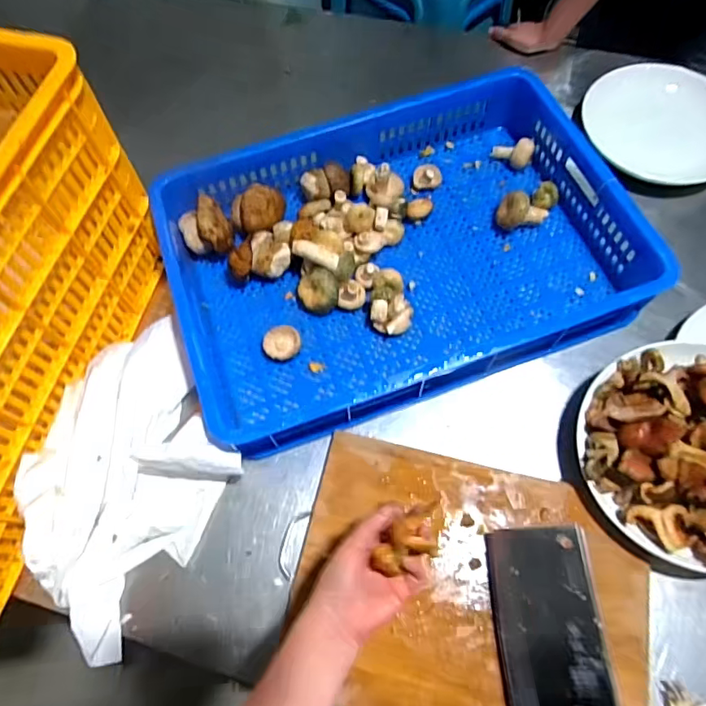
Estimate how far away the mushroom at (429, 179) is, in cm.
78.4
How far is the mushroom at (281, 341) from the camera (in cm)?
67.9
